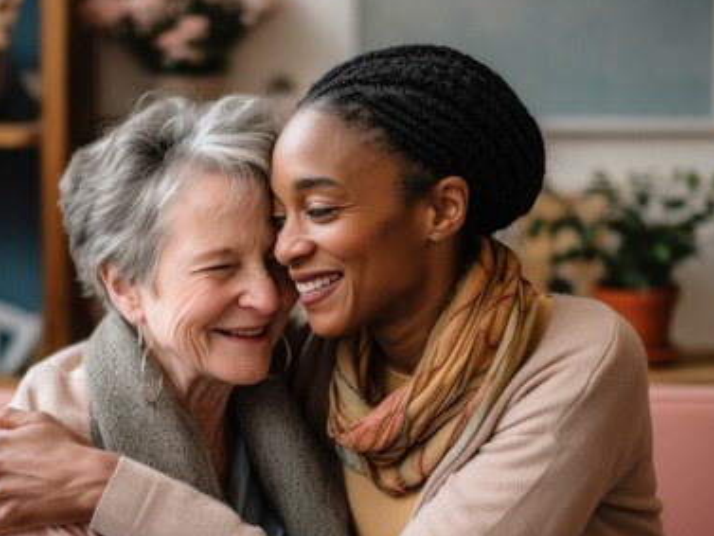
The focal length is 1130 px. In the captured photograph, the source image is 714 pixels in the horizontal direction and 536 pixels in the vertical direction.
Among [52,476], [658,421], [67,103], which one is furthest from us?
[67,103]

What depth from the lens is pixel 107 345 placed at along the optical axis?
4.84 feet

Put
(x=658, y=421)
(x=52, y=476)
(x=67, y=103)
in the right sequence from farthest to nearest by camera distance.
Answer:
(x=67, y=103) → (x=658, y=421) → (x=52, y=476)

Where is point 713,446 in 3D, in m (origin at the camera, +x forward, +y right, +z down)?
(1.89, 0.59, 0.29)

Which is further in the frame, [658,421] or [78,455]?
[658,421]

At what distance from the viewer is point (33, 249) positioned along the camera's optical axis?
290 cm

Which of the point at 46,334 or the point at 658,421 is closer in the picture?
the point at 658,421

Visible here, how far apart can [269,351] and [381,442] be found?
0.19 meters

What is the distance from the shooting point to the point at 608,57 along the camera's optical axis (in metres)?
2.91

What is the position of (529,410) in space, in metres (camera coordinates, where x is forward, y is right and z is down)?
(1.32, 0.20, 0.16)

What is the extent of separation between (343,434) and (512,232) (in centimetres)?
37

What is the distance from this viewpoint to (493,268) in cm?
143

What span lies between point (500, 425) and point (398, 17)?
1.73 metres

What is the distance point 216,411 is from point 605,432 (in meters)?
0.54

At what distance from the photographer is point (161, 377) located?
1479 mm

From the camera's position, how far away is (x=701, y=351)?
115 inches

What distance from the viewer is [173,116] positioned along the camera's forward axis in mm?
1507

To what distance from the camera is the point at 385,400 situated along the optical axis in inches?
55.5

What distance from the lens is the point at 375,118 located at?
1.33 m

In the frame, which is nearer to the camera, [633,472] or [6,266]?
[633,472]

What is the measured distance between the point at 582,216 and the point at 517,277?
1.47 meters

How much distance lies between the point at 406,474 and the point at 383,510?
98mm

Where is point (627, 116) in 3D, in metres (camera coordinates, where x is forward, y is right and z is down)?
(2.91, 0.68, -0.38)
